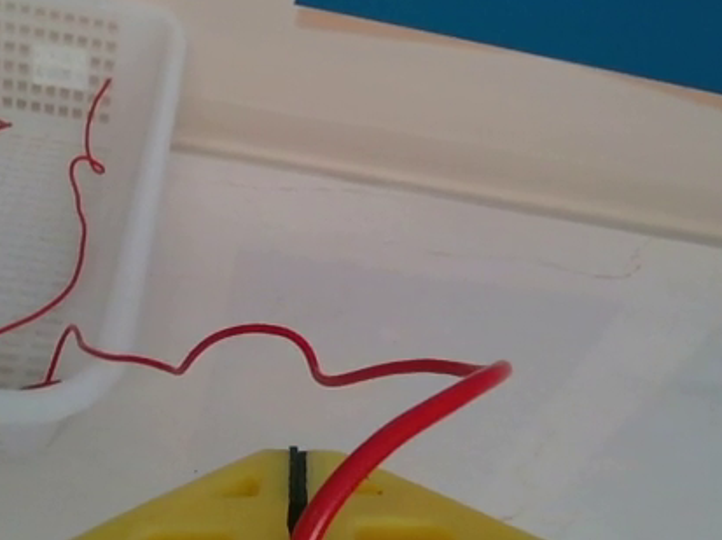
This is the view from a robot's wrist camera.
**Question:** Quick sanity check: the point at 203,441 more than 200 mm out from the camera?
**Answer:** Yep.

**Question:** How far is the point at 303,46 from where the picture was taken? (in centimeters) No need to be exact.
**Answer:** 51 cm.

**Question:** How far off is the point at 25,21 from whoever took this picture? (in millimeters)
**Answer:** 459 mm.

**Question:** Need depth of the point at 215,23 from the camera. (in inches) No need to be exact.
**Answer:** 19 in.

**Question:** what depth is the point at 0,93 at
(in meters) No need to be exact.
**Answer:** 0.48 m.

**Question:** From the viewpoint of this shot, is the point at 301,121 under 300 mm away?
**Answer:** Nope.

